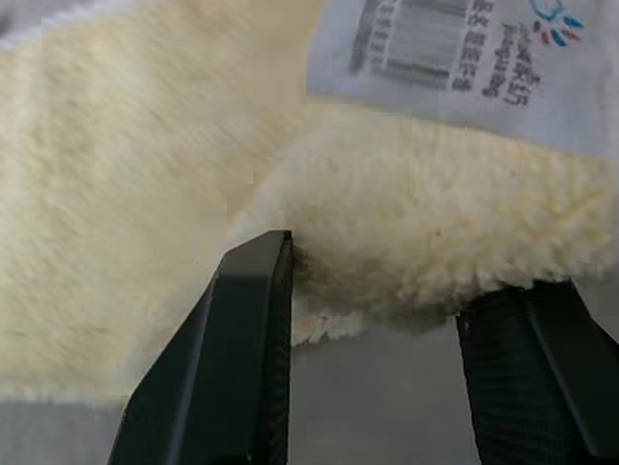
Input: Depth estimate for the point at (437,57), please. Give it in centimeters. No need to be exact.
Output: 8 cm
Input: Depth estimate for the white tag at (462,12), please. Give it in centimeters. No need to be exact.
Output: 8 cm
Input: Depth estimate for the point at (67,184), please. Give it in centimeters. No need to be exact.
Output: 16 cm
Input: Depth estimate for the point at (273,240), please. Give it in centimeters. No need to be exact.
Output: 8 cm
